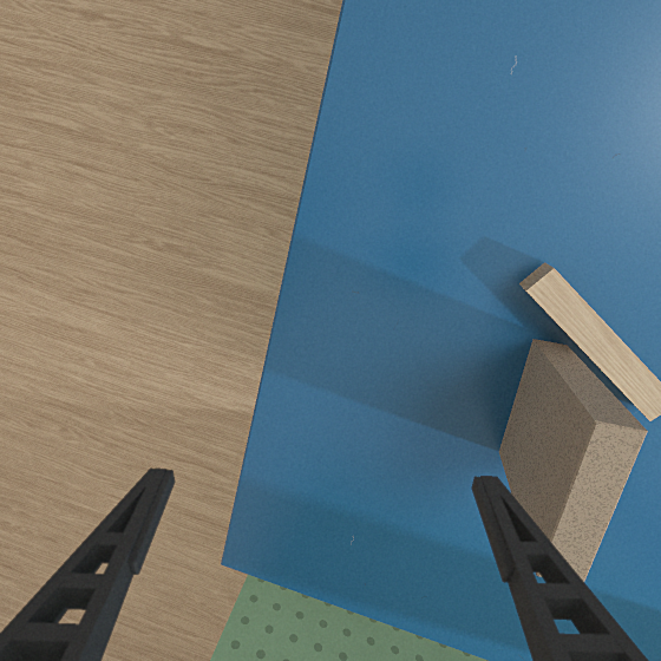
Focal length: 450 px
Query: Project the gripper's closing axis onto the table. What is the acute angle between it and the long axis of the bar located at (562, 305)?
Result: 42 degrees.
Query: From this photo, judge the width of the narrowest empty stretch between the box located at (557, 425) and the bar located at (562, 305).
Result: 0.4 cm.
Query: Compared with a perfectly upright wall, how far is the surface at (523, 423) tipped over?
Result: 0 degrees.
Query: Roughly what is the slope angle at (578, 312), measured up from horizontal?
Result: 0 degrees.
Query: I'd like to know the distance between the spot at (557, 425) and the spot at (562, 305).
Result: 7.5 cm.
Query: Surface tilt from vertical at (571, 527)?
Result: 90 degrees.
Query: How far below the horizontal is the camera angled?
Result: 70 degrees.
